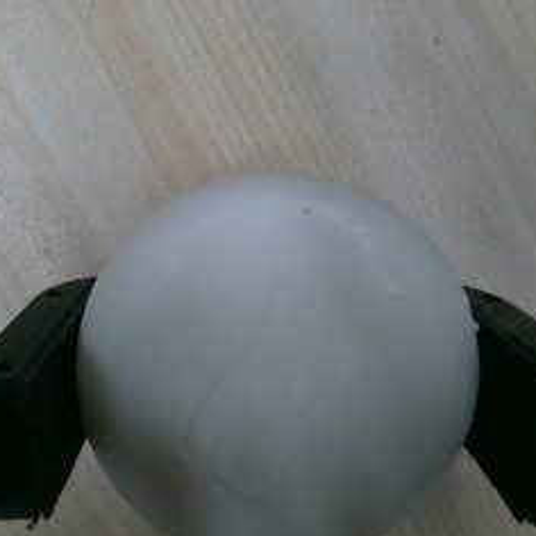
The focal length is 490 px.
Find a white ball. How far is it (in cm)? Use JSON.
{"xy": [278, 341], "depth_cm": 6.7}
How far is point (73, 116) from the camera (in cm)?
10.4
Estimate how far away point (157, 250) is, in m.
0.072
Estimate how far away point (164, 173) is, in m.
0.105
